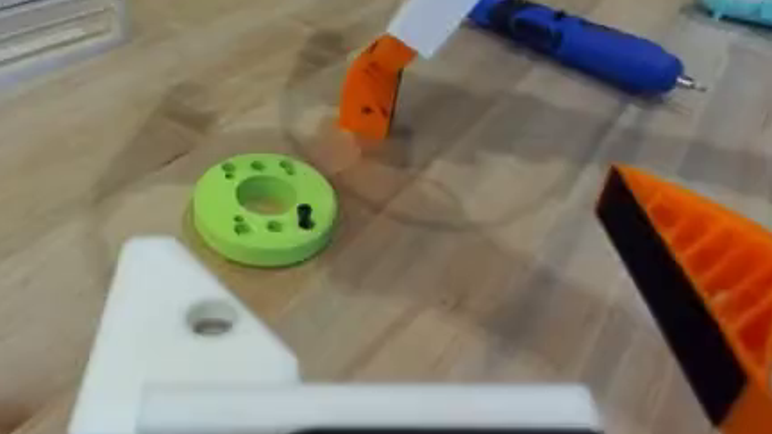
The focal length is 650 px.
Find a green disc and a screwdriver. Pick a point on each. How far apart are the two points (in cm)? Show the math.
Green disc: at (261, 195), depth ~ 42.0 cm
Screwdriver: at (615, 56), depth ~ 57.8 cm
Gap in the image plane ~ 32.6 cm
Depth gap = 57.8 - 42.0 = 15.8 cm
Distance = sqrt(gap in the image plane**2 + depth gap**2) = sqrt(32.6**2 + 15.8**2) = 36.2 cm
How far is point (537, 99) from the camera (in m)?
0.564
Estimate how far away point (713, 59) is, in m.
0.662
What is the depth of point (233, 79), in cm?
54.1
